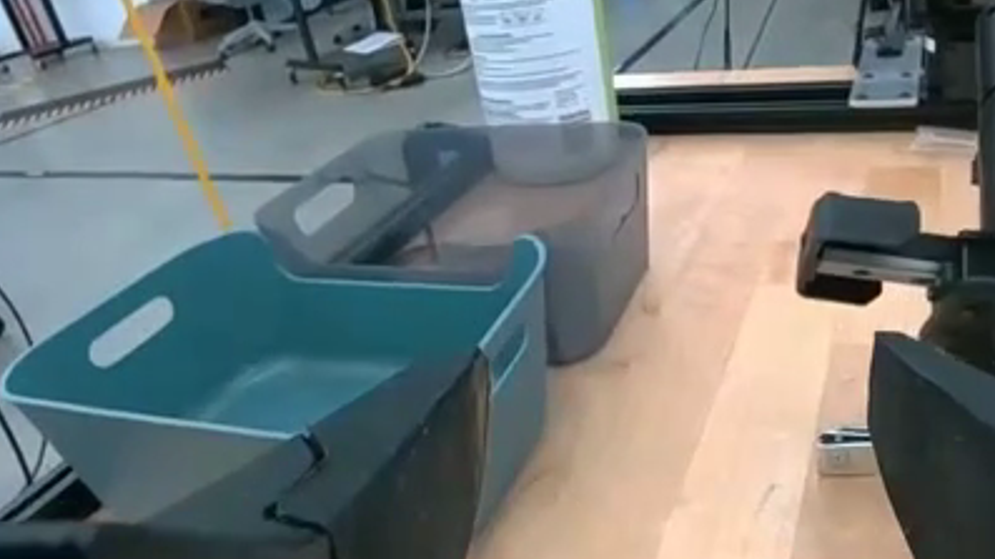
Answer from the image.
The gripper needs to line up with the teal bin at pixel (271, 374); what side-to-side move does that take?

7.3 inches left

Suppose you drive the end effector forward by 20 inches. Would you still come up short of the teal bin? Return a boolean.

false

